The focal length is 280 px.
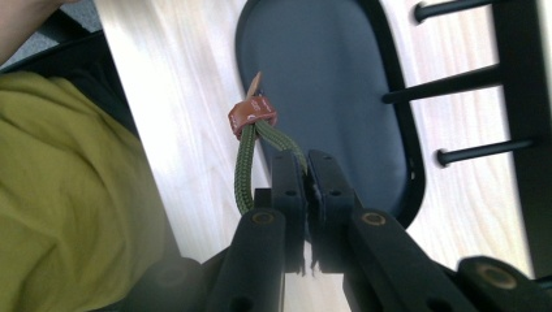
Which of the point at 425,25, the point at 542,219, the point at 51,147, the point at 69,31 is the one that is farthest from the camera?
the point at 69,31

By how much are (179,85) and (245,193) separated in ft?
0.78

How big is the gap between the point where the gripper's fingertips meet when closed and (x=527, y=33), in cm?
11.2

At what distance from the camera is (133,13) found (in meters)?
0.30

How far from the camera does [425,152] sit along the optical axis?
0.32m

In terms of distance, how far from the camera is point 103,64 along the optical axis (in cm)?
40.2

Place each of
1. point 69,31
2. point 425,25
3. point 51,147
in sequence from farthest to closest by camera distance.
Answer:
point 69,31 → point 51,147 → point 425,25

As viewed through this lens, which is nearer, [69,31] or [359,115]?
[359,115]

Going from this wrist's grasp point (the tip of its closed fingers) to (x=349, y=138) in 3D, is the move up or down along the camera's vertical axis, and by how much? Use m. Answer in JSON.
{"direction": "up", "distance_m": 0.025}

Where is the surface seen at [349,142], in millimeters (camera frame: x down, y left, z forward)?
(-15, -81, 312)

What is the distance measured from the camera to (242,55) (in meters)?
0.30

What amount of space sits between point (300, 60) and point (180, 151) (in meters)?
0.17

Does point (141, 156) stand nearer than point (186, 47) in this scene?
No

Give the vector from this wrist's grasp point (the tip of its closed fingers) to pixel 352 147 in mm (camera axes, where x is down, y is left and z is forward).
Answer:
(-15, -76, 200)

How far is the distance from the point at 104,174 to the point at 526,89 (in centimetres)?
40.2

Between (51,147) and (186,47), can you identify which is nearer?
(186,47)

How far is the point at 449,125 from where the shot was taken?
0.31 m

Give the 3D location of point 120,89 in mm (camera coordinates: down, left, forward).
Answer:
(-92, 214, 389)

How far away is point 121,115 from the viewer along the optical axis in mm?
386

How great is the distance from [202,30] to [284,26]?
8.7cm

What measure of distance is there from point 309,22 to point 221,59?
100mm

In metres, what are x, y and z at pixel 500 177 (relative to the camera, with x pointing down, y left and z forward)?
(0.025, -0.253, 0.316)

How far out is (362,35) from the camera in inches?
11.64

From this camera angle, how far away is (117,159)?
364 mm

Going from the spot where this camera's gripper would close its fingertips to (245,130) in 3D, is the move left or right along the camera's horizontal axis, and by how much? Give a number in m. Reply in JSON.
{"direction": "left", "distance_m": 0.025}

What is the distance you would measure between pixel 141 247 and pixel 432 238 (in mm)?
372

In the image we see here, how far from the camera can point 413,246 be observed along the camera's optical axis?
0.06 m
